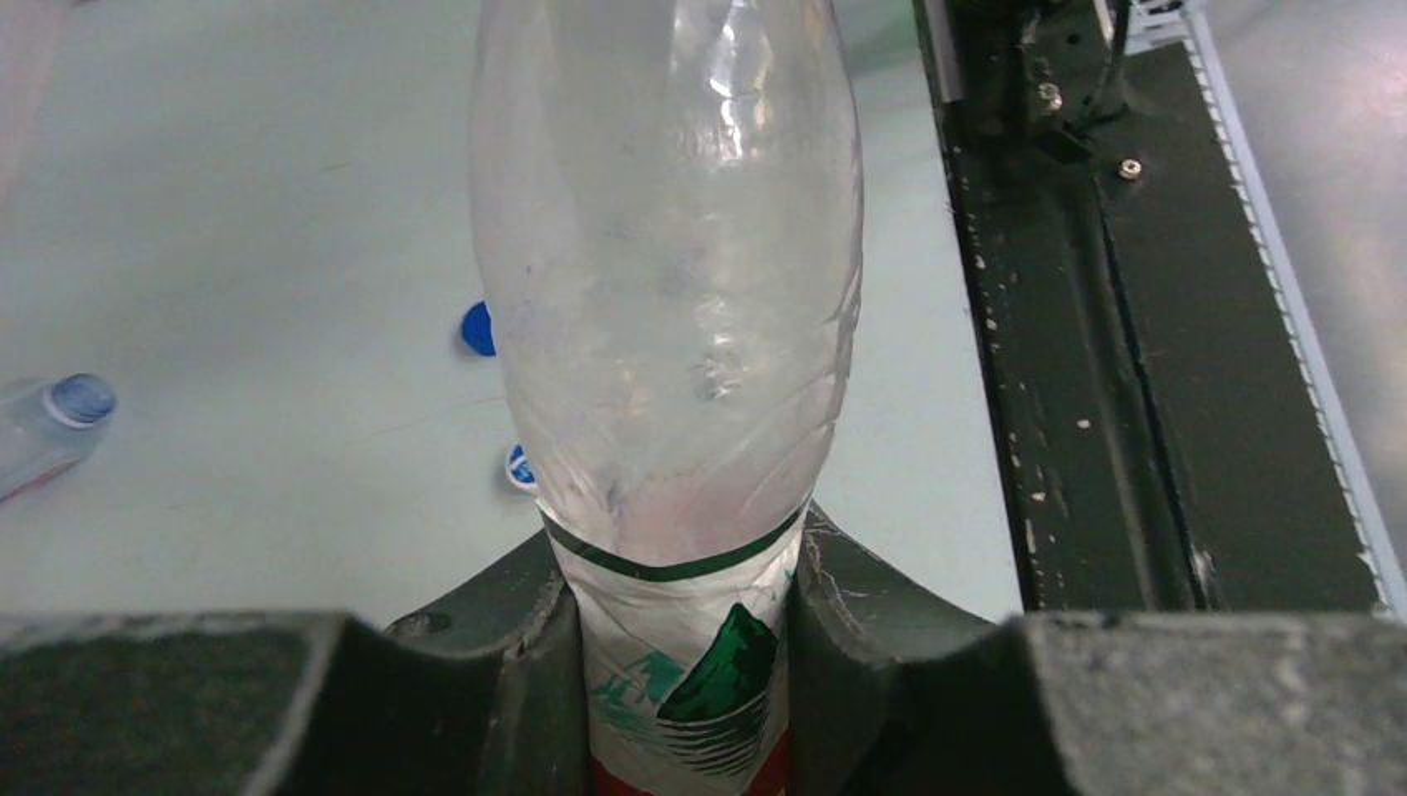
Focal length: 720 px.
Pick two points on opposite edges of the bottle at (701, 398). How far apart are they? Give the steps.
Real span ≈ 4.1 cm
Edge pixels: (508, 398), (842, 398)
Apparent span = 842 - 508 = 334 px
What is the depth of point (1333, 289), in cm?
30.5
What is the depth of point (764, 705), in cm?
9.4
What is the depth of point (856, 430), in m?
0.337
